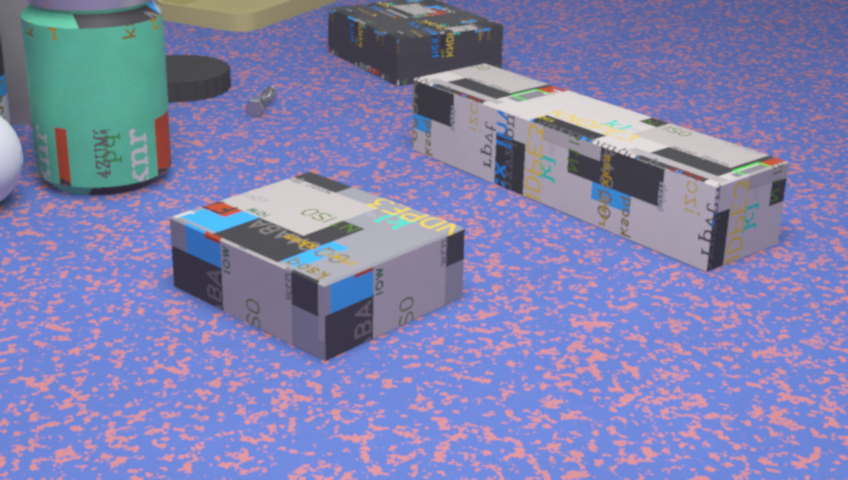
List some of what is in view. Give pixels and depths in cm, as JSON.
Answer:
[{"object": "box", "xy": [318, 262], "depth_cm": 43.2}]

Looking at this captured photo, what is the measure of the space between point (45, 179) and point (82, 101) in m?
0.046

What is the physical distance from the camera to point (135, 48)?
542mm

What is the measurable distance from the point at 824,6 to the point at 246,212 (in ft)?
2.019

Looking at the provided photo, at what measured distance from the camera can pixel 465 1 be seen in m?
0.935

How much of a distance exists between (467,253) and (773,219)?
0.412ft

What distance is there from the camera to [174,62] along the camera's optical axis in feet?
2.380

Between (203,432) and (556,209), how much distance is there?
0.735 feet

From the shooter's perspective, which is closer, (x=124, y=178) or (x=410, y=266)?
(x=410, y=266)

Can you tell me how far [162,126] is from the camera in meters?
0.569

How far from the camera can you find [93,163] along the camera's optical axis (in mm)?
552

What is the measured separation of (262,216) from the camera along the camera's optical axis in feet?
1.538

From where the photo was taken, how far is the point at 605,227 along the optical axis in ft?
1.762

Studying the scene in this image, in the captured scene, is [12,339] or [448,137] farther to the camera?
[448,137]

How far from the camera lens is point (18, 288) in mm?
476

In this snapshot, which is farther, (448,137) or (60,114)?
(448,137)

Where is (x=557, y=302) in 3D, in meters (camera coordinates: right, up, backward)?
(0.050, -0.023, -0.474)

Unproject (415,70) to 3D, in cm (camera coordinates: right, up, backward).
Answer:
(-0.5, 9.7, -73.1)
